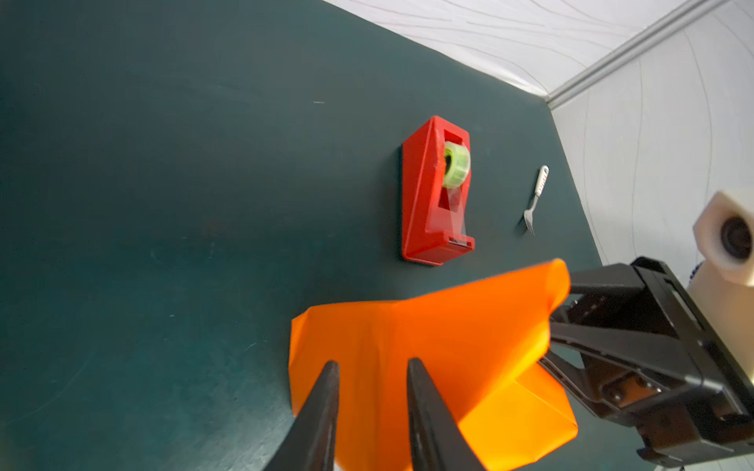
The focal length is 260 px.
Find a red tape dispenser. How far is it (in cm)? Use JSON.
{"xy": [436, 195], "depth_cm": 28.8}
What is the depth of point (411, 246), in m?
0.299
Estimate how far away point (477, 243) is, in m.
0.384
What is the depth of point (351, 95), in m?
0.339
